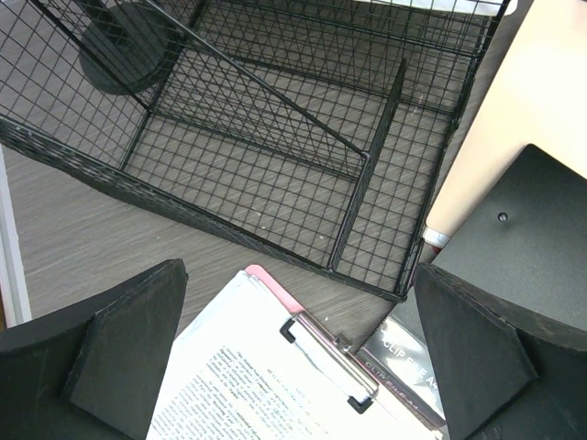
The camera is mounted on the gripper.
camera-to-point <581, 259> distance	317 mm.
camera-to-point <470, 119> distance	374 mm.
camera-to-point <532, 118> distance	357 mm.
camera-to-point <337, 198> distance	374 mm.
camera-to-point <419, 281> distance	142 mm.
